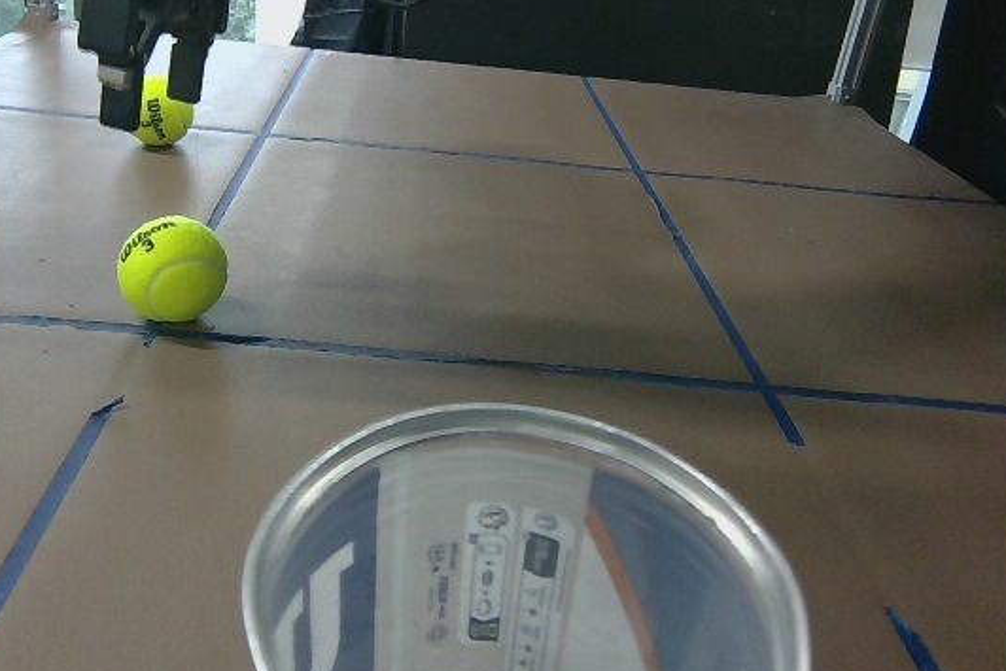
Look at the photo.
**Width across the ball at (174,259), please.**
Roughly 0.065 m

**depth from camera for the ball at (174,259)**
Roughly 0.539 m

